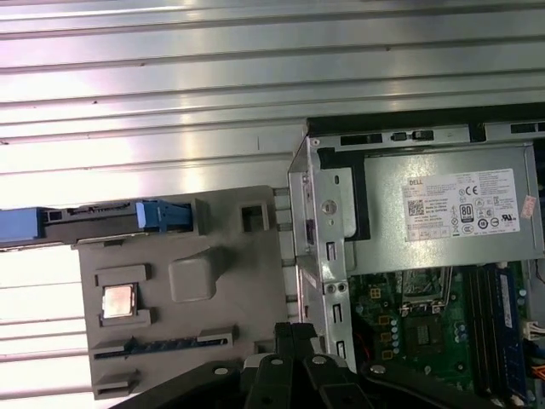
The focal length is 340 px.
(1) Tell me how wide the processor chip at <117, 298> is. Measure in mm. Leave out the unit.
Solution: 34
